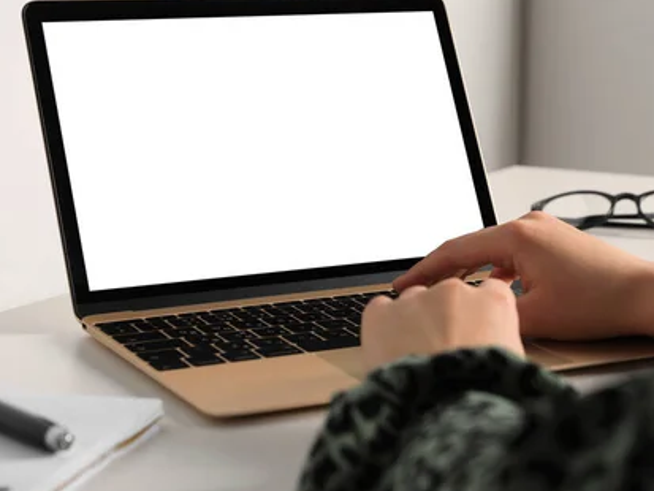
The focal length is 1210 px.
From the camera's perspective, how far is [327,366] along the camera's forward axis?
2.53ft

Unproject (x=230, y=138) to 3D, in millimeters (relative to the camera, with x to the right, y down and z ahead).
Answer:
(-80, -88, 998)

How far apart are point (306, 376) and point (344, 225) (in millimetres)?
286

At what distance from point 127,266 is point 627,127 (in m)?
2.59

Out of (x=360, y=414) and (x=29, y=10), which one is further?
(x=29, y=10)

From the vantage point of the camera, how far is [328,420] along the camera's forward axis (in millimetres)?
489

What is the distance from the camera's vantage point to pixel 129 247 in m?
0.93

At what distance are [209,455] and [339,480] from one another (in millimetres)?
202

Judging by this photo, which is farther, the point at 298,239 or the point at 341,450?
the point at 298,239

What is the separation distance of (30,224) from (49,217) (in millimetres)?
49

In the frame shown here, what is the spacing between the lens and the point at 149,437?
68 centimetres

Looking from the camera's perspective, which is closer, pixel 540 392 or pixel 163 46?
pixel 540 392

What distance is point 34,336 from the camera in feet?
2.97

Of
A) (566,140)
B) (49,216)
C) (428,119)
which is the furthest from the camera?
(566,140)

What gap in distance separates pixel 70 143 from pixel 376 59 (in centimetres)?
30

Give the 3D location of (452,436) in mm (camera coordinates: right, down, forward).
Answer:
(45, 69, 435)

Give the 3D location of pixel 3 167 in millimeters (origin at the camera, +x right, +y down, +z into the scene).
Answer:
(-518, -126, 1949)

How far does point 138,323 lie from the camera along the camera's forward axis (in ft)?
2.91

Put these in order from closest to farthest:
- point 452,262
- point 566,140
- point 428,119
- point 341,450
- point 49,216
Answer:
point 341,450, point 452,262, point 428,119, point 49,216, point 566,140

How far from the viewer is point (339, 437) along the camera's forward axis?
18.9 inches

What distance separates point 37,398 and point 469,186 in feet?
1.69

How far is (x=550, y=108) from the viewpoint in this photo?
3451mm

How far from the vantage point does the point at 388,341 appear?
69 centimetres
